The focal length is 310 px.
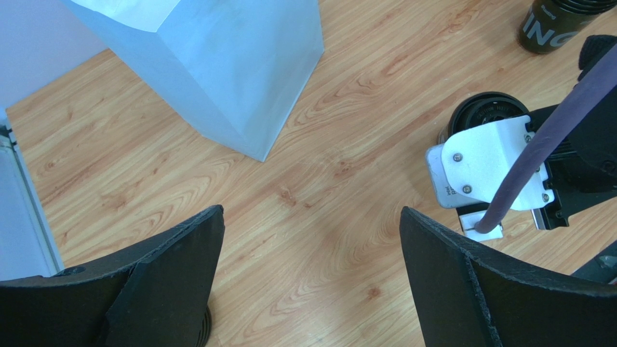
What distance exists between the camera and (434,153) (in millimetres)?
201

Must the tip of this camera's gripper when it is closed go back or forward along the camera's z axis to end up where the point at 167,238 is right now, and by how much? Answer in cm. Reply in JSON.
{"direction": "back", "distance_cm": 5.0}

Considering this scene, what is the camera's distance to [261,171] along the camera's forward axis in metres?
0.458

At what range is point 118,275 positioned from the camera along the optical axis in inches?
2.73

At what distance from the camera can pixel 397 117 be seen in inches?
18.08

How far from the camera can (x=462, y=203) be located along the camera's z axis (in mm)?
197

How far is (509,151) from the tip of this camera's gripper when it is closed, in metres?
0.130

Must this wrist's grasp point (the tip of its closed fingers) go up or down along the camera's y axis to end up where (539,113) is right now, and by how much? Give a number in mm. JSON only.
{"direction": "up", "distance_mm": 61}

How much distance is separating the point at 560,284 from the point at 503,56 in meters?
0.513

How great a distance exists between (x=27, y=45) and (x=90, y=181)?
235 mm

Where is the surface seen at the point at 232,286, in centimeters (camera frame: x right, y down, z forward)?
(-10.7, 14.6, 41.6)

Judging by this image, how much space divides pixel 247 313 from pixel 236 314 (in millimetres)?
15

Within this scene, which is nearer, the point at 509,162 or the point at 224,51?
the point at 509,162

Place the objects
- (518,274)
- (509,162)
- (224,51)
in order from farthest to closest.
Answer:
(224,51)
(509,162)
(518,274)

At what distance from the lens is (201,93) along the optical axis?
28.3 cm

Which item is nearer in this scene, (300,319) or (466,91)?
(300,319)

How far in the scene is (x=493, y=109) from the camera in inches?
12.85

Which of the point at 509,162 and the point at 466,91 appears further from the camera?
the point at 466,91

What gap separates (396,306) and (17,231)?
58.0cm

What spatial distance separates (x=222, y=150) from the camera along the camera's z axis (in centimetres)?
47.4

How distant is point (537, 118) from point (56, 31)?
0.652 meters

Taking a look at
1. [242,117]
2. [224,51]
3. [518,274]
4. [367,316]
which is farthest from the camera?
[367,316]

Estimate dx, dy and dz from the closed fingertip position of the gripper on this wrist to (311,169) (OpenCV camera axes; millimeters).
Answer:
(-1, -28, 301)

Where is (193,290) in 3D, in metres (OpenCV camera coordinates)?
(-0.043, 0.041, 0.111)

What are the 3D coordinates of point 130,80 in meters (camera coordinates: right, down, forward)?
(-0.311, -0.164, 0.530)

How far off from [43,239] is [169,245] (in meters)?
0.567

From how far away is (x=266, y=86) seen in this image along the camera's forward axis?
14.45 inches
